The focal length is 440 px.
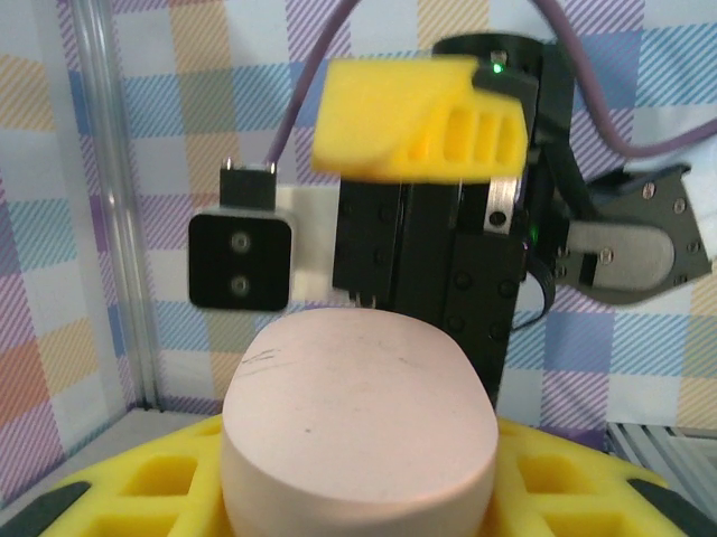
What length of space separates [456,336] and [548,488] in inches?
3.48

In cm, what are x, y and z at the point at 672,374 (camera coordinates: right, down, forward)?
(43.5, 14.2, 59.1)

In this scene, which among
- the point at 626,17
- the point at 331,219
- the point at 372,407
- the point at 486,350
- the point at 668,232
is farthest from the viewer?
the point at 626,17

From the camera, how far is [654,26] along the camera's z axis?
1.678 ft

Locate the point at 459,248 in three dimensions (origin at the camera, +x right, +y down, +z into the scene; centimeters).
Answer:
(3.7, -0.7, 14.9)

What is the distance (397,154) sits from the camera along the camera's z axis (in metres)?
0.080

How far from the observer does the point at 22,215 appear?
555 millimetres

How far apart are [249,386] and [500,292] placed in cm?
10.5

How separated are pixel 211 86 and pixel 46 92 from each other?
0.214m

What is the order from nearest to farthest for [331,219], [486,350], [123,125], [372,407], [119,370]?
[372,407]
[486,350]
[331,219]
[123,125]
[119,370]

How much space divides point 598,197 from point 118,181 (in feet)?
2.212

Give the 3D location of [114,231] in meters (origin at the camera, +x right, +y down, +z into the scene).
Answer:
(-0.375, -0.062, 0.690)

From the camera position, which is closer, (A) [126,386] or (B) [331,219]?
(B) [331,219]

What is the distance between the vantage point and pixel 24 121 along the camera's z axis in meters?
0.555

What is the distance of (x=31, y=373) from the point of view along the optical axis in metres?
0.568

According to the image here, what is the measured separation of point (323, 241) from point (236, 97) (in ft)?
1.761

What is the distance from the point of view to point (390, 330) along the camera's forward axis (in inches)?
3.33

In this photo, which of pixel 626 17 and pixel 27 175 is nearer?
pixel 626 17

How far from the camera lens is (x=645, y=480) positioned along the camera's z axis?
60 mm

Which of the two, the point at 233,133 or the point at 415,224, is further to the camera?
the point at 233,133

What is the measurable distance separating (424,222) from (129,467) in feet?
0.379

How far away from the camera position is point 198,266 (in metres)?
0.172

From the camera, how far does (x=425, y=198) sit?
0.152m
